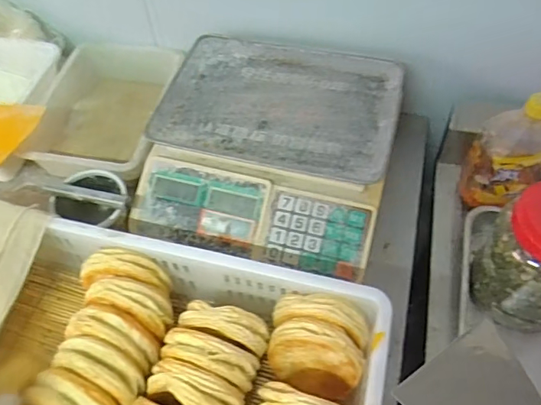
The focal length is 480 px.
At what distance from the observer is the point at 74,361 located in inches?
19.80

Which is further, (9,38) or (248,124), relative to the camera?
(9,38)

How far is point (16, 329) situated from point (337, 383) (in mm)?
426

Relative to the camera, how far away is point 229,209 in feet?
2.217

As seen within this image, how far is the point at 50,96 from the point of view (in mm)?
864

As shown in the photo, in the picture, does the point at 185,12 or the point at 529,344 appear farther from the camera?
the point at 185,12

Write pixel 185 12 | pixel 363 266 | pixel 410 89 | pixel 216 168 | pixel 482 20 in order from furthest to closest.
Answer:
pixel 185 12 > pixel 482 20 > pixel 410 89 > pixel 216 168 > pixel 363 266

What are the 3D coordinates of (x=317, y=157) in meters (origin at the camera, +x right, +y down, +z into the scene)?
(0.064, -0.062, 0.663)

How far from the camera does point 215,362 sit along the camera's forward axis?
49.7 centimetres

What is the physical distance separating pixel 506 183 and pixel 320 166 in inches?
11.25

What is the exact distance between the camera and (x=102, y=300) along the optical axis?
21.95 inches

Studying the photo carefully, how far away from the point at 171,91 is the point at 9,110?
272mm

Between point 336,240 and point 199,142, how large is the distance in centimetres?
23.8

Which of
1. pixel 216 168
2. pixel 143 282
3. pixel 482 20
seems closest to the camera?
pixel 143 282

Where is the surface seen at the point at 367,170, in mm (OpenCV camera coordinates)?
(128, -42, 639)

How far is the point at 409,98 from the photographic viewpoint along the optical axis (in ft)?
2.883

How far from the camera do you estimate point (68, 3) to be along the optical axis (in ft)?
5.800

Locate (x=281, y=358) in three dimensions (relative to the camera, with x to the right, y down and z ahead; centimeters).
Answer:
(1.3, 18.0, 55.6)

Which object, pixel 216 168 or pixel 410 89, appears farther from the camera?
pixel 410 89

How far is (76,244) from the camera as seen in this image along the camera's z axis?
622mm

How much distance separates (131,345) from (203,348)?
0.090 m

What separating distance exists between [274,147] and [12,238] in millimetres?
358

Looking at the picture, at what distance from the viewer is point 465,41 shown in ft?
3.289
